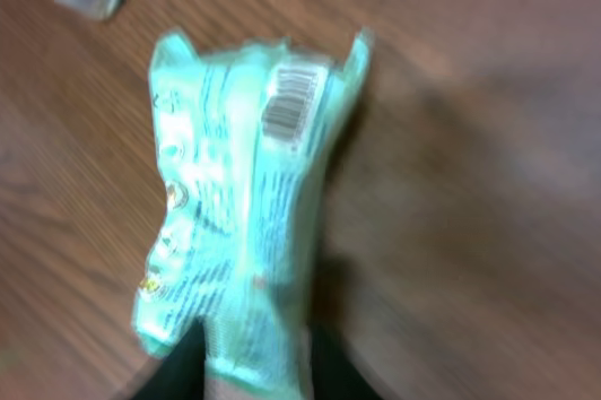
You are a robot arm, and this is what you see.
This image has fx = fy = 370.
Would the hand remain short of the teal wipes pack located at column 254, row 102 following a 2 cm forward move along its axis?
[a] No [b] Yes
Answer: b
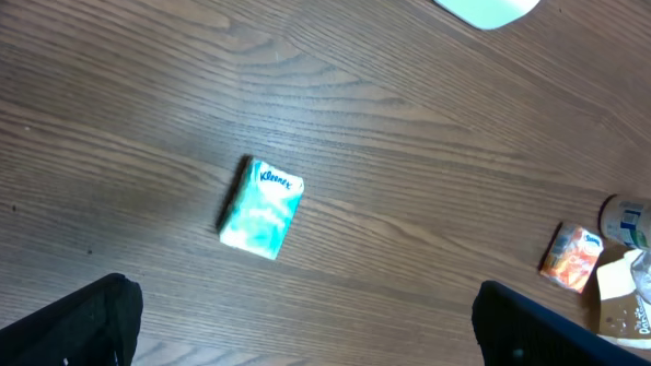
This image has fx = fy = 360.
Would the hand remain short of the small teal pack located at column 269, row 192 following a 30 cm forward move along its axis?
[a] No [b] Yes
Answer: a
